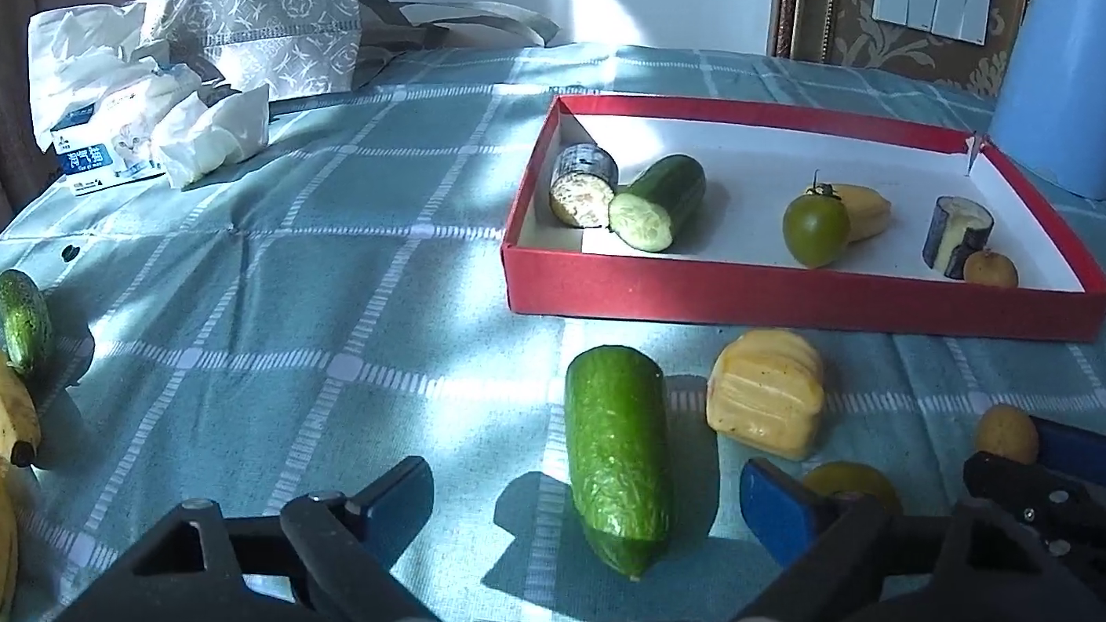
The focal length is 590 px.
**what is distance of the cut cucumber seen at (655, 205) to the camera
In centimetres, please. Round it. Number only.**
26

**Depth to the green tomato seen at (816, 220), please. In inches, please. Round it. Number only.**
10

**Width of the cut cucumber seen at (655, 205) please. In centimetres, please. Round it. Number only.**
3

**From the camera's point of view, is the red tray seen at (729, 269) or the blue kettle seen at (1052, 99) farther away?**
blue kettle

